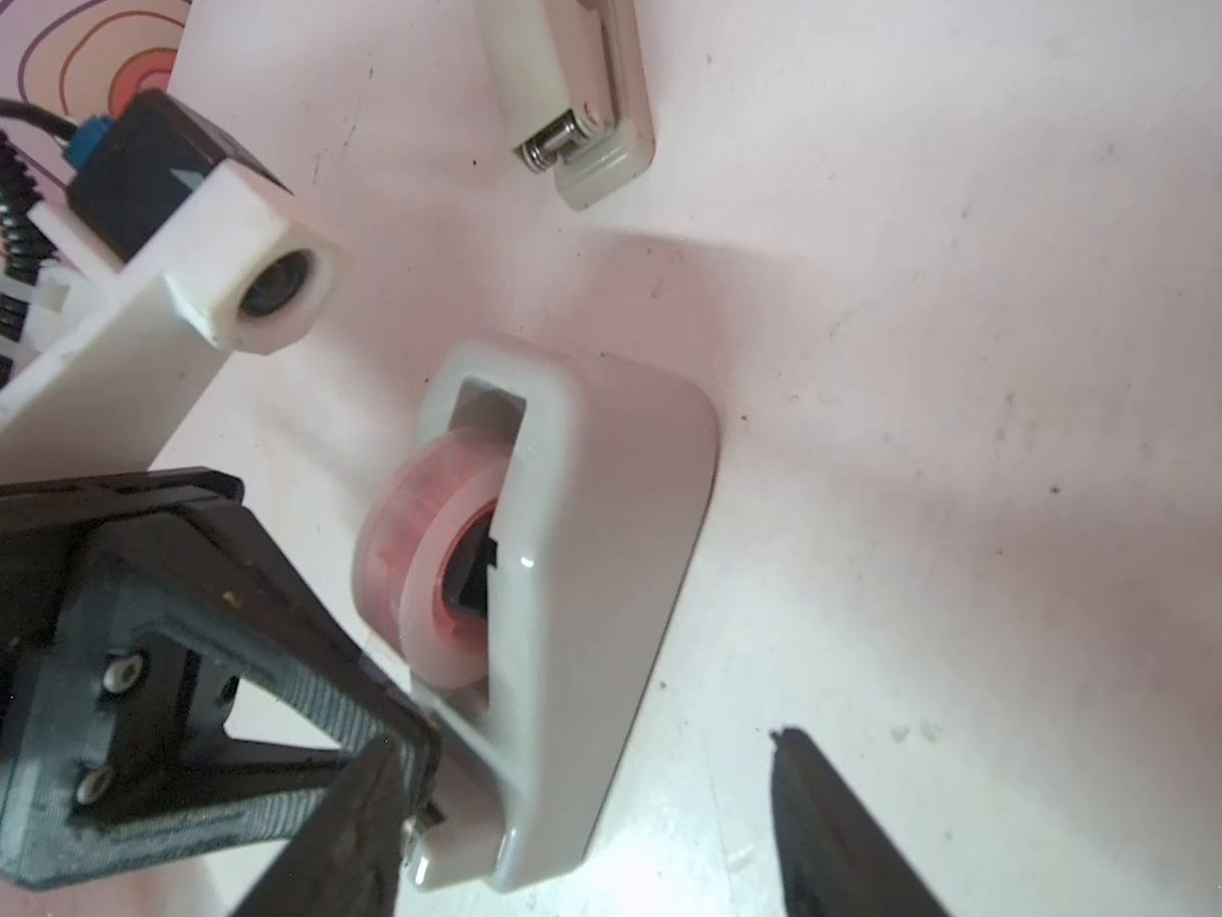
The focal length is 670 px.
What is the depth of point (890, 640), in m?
0.133
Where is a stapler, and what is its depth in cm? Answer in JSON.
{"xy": [555, 17], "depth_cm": 18.4}
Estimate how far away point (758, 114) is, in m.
0.175
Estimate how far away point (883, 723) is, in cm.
13.2
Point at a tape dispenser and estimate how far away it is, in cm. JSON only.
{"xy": [600, 535], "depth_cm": 14.5}
